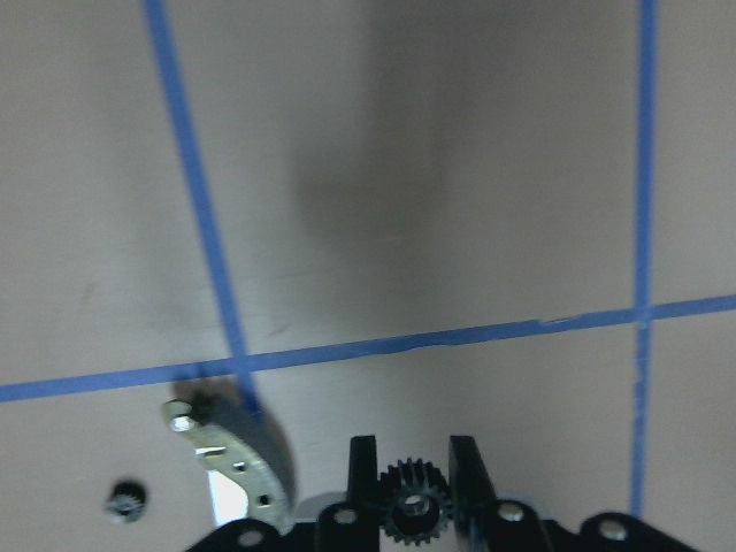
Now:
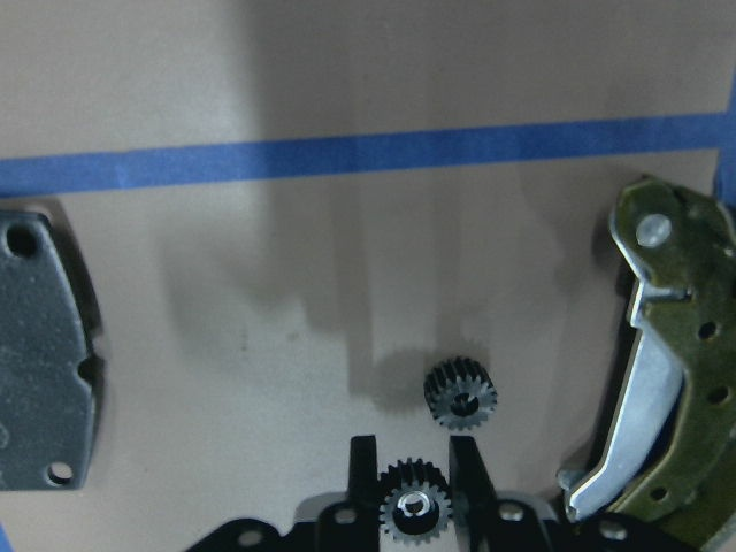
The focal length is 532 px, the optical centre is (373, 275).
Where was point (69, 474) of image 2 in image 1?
out of view
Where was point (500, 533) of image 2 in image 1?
on the gripper
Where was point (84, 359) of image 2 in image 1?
out of view
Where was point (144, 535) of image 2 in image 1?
out of view
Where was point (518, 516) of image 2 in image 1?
on the gripper
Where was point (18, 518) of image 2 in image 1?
out of view
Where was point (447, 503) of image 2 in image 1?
on the gripper
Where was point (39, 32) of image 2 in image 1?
out of view
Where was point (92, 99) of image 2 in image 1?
out of view
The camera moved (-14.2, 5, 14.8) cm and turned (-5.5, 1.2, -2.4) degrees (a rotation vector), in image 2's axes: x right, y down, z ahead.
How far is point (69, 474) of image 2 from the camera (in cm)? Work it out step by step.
In image 1: out of view, so can't triangulate
Depth ≈ 16.0 cm
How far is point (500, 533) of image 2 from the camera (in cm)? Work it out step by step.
In image 1: it moves with the camera, so can't triangulate
Depth ≈ 10.7 cm
